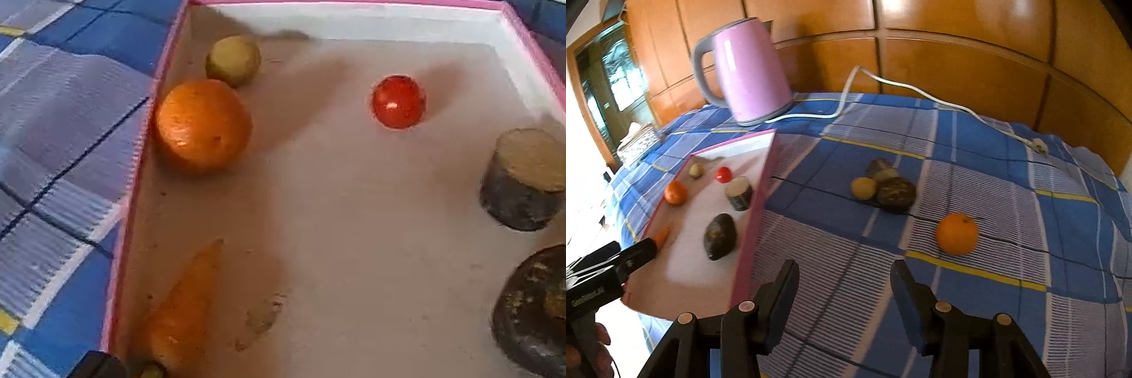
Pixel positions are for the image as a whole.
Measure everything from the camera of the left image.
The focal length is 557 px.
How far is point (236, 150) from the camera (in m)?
0.219
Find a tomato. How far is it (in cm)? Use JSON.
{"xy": [396, 101], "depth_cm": 24.9}
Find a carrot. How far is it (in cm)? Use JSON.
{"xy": [181, 316], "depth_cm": 16.6}
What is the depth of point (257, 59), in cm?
27.0
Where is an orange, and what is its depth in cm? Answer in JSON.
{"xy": [201, 123], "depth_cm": 21.0}
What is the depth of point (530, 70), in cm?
27.7
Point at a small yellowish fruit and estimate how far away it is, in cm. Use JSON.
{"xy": [233, 60], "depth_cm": 26.3}
